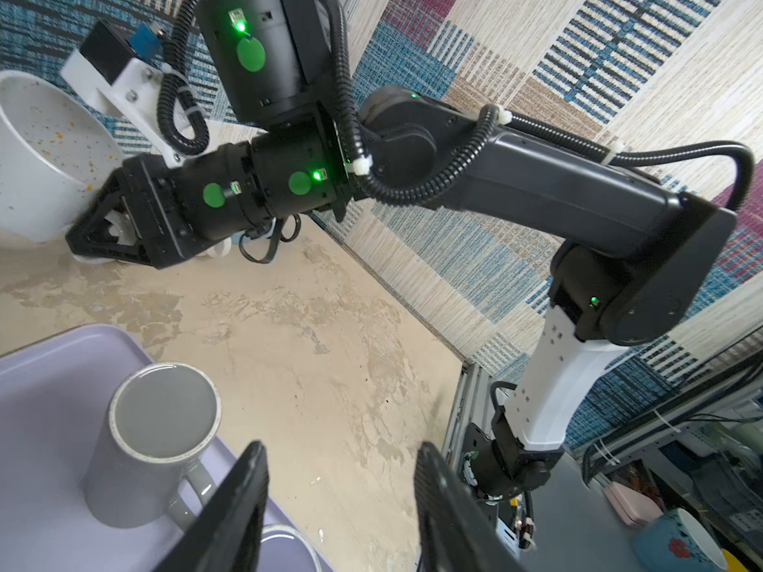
Operator: Using the grey mug as the origin, is the speckled white cup up or down along the image's vertical axis?
Robot: up
Operator: which side of the image does the handle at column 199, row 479 need to move toward to line up with the gripper?
Robot: right
Operator: The handle is the target. Which way does the lilac tray at column 2, row 425 have to move in the image to reach it, right or left?
Robot: right
Operator: To open up space between the gripper and the speckled white cup, which way should the gripper move sideways?
Robot: right
Operator: Find the lilac tray at column 2, row 425 in the image. Is the grey mug to the right or left of it?
Robot: right
Operator: Vertical direction only, in the image: which way is the handle from the speckled white cup, up or down?
Robot: down
